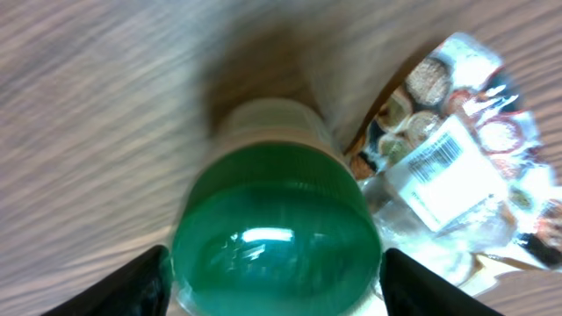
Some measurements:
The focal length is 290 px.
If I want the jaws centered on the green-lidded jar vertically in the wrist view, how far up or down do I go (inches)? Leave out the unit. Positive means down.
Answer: -0.8
